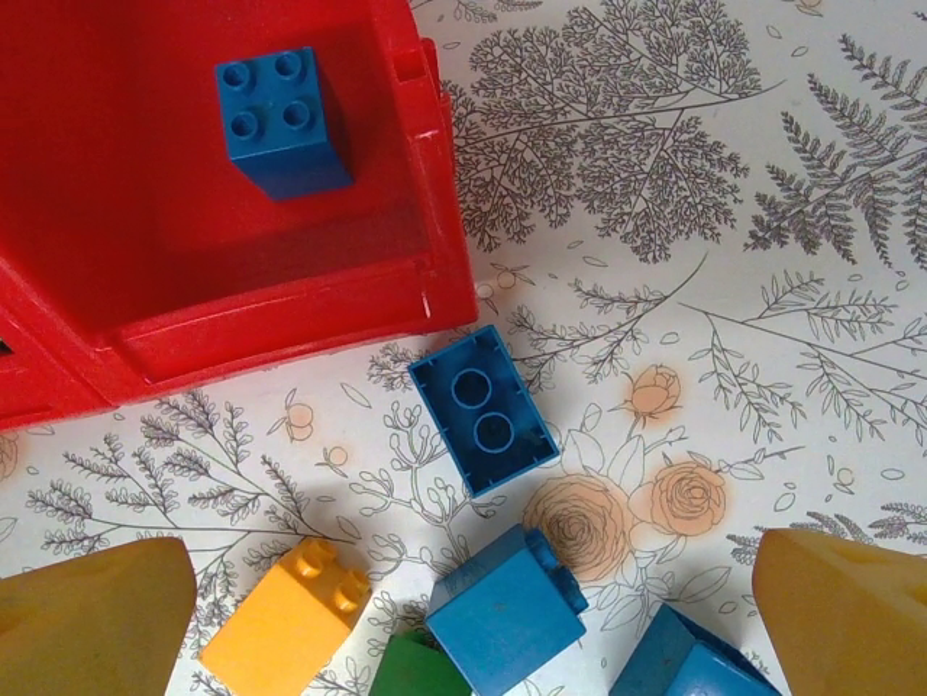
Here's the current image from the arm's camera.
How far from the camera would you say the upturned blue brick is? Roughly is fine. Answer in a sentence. The camera's distance to the upturned blue brick comes out to 19 cm.
